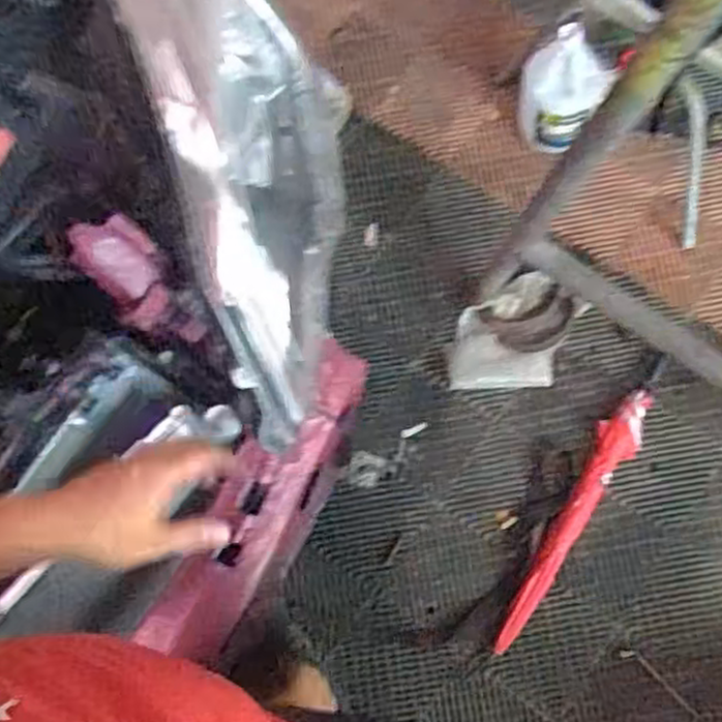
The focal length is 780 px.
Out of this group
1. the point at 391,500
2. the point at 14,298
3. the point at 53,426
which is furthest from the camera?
the point at 391,500

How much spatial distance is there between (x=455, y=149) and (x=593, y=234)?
35.5 centimetres

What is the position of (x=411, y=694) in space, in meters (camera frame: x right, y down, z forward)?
(0.094, 0.627, 1.422)

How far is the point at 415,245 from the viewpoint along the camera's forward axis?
1.668m

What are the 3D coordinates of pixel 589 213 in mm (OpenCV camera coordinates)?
(511, -326, 1734)

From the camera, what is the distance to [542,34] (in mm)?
1726

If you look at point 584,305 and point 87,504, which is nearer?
point 87,504

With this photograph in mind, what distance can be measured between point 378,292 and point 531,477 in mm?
494

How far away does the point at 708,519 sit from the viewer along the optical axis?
143.2 cm

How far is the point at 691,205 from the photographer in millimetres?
1625

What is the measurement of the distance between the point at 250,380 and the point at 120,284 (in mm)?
168

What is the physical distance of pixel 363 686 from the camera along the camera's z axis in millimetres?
1414

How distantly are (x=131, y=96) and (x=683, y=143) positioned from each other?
44.57 inches

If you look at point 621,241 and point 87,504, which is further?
point 621,241

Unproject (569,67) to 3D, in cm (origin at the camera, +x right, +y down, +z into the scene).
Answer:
(40.1, -55.6, 151.1)

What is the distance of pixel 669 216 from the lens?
1.646m

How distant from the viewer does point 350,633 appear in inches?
56.12

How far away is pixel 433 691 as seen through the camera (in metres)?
1.425

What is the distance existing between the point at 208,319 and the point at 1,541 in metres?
0.355

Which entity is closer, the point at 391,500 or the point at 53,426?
the point at 53,426

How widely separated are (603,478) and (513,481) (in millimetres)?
173

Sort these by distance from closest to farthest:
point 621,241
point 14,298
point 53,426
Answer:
1. point 53,426
2. point 14,298
3. point 621,241

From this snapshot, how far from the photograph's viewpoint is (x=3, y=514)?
571mm
